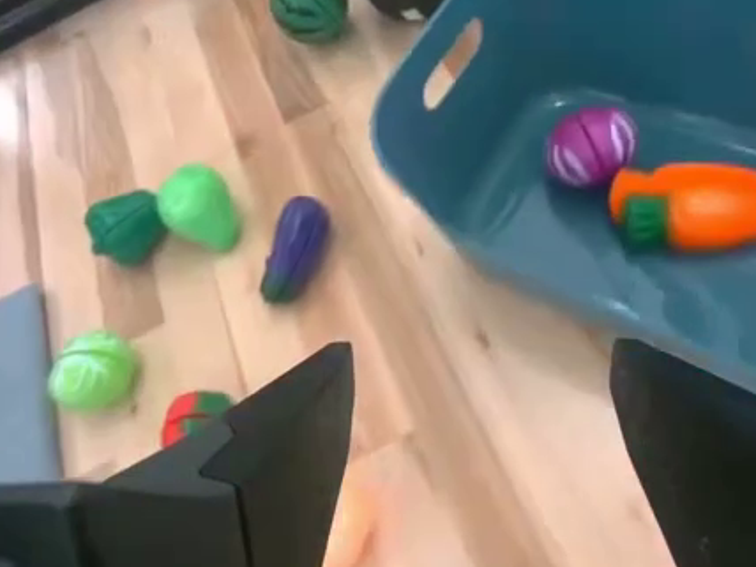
Sweeping left in the camera image, does the gripper travel away from or toward the purple toy?
Away from

Are both of these false from the camera's view: 'the purple toy is right of the gripper' and 'the gripper is left of the purple toy'?
No

To shove the orange carrot toward the middle of the image, which side of it do you press on, right or left?
Right

